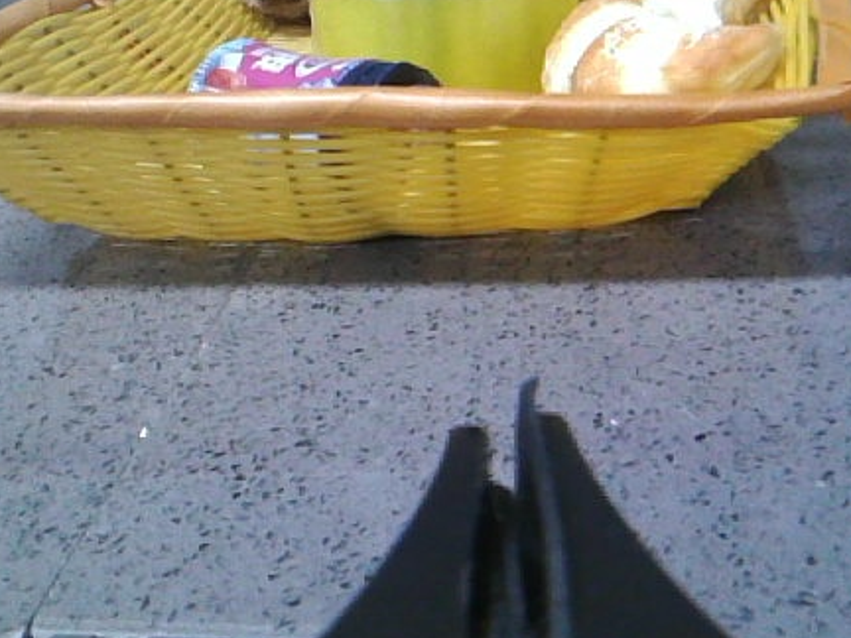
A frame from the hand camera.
Which direction, left or right as seen in the image, should the small can seen at column 292, row 71 be nudged to get it closer to the bread roll seen at column 666, row 18? right
Knock the small can seen at column 292, row 71 into the bread roll seen at column 666, row 18: which way does the bread roll seen at column 666, row 18 go on camera, left or right? right
